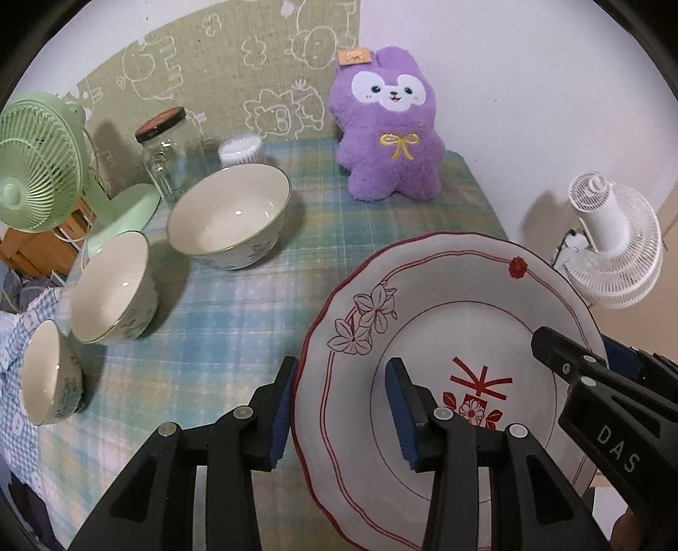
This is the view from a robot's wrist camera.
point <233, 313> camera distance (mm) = 233
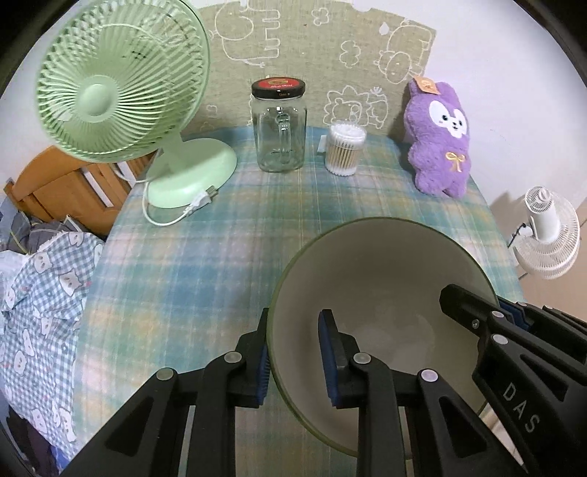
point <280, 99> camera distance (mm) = 230
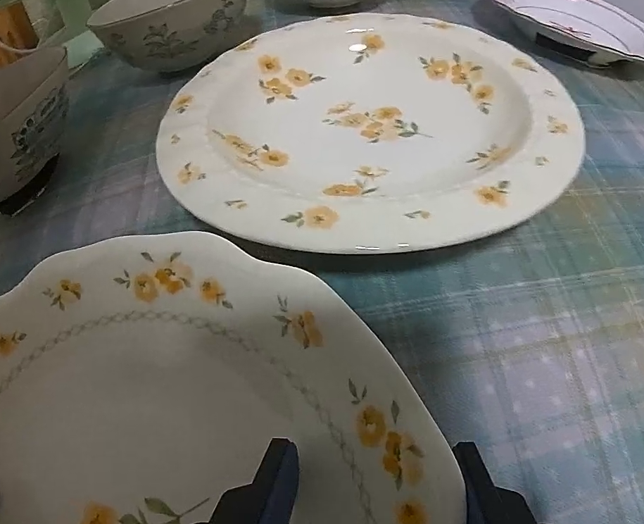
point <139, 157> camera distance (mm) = 243
